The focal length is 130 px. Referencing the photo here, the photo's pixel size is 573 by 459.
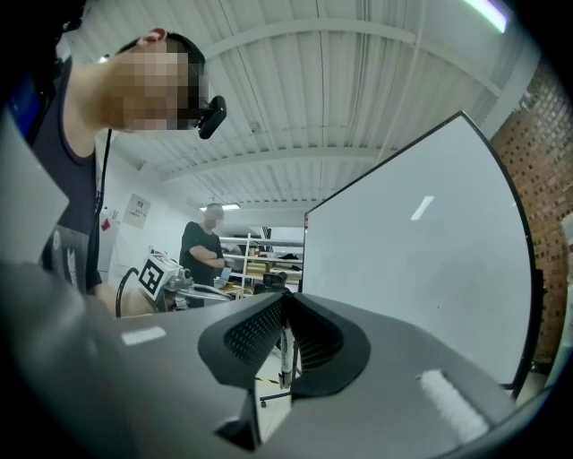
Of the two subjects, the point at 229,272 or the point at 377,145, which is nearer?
the point at 377,145

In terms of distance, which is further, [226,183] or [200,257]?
[226,183]

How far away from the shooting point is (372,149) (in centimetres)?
158.2

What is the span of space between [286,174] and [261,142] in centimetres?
74.4

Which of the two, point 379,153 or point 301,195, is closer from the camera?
point 379,153

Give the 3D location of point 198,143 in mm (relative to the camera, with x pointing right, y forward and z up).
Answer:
(-1428, 1694, 1314)

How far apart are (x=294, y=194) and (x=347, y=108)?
6.494ft

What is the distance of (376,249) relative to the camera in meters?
0.528

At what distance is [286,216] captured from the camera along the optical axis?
3.697 meters

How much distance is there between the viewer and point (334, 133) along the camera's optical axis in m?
1.494

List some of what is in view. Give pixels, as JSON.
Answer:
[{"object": "marker", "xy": [286, 356]}]

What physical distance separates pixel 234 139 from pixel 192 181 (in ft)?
5.594

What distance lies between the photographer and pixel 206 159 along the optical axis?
2023mm

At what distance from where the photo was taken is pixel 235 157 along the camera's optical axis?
6.434 feet

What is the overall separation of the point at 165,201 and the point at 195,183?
2.727 feet

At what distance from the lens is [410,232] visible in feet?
1.324

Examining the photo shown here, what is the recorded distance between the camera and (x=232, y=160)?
77.02 inches

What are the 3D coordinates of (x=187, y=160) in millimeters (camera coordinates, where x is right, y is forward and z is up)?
(-1898, 2031, 1245)
